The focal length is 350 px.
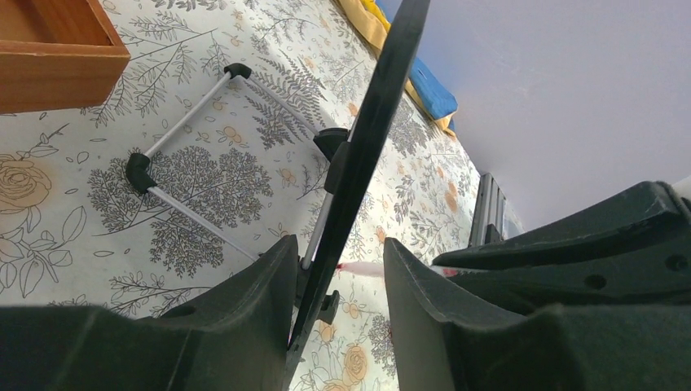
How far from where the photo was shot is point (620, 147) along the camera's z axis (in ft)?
2.37

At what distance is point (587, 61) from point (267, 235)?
0.73 metres

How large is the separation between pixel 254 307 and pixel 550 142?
847 mm

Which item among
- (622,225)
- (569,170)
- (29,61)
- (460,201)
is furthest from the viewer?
(569,170)

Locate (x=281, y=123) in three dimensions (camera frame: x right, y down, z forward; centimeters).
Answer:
(-6.3, -7.3, 33.7)

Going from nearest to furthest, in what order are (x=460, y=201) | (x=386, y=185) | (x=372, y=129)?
1. (x=372, y=129)
2. (x=386, y=185)
3. (x=460, y=201)

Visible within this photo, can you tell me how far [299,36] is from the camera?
1.407ft

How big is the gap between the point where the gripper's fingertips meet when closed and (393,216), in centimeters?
27.9

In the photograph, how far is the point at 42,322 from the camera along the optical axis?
0.108 feet

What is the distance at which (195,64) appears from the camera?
11.22 inches

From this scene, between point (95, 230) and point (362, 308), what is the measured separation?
213mm

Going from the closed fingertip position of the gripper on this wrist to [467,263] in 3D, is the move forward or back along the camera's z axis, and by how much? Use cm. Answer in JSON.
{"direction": "forward", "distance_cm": 5.8}

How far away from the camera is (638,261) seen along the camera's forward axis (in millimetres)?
167

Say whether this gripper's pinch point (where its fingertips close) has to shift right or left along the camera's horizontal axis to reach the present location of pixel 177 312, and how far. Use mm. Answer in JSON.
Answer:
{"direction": "left", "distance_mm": 33}

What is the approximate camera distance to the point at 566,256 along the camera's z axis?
19.6cm

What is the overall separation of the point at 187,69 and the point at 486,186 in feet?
2.16

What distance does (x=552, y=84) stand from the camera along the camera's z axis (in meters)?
0.71

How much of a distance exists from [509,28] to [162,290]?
0.76 m

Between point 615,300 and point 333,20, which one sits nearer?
point 615,300

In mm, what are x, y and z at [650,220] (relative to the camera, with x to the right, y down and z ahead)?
(152, 11, 173)

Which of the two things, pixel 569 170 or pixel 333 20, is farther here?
pixel 569 170

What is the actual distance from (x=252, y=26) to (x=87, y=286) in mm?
298

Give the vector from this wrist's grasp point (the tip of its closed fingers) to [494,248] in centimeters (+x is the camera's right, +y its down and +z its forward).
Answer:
(8.8, 1.0, 5.4)

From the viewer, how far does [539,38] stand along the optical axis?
682 millimetres

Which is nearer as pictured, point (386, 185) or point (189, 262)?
point (189, 262)

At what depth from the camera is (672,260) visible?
161 millimetres

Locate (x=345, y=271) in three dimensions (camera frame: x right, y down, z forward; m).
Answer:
(-0.001, 0.066, 0.319)
